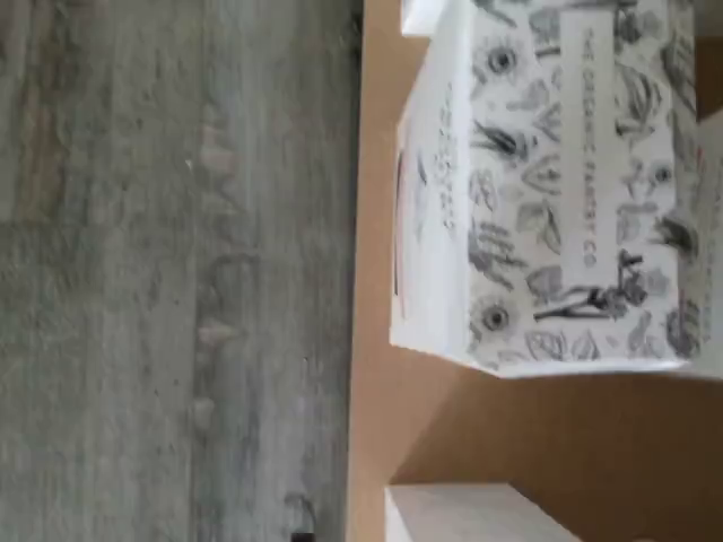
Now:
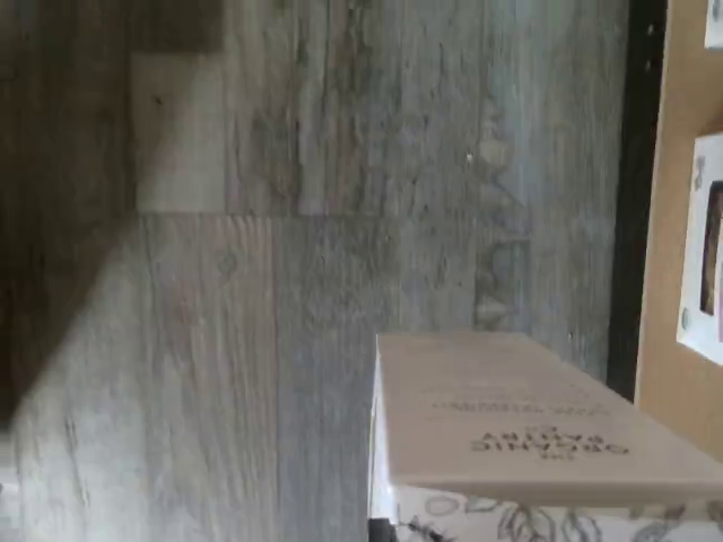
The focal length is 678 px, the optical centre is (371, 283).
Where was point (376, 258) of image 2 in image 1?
[77, 271]
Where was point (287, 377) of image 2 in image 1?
out of view
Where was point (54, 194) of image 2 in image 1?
out of view
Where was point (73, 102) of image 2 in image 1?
out of view
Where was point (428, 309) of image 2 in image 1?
[140, 333]
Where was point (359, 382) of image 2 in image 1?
[50, 424]
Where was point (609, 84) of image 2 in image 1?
[335, 96]
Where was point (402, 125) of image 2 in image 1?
[113, 127]
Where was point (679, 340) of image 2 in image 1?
[393, 337]
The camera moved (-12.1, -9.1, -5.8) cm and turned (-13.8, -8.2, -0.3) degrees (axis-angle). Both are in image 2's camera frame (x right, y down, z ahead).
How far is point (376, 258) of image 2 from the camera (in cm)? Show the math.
In image 1: (77, 271)
Lens distortion: small
Corrected for the turn = (77, 271) rotated by (13.8, 8.2, 0.3) degrees = (179, 107)
Parallax in x = 179 − 376 = -197 px
Pixels from centre = 179 − 371 = -192 px
Depth = (focal length × move right − pixels from centre × move ahead) / parallax = (678 × (-12.1) − (-192) × (-5.8)) / (-197) = (-8203.8 − 1113.6) / (-197) = -9317.4 / (-197) = 47.3 cm
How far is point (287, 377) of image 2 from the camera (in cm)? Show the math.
In image 1: out of view, so can't triangulate
Depth by eye ≈ 49.5 cm
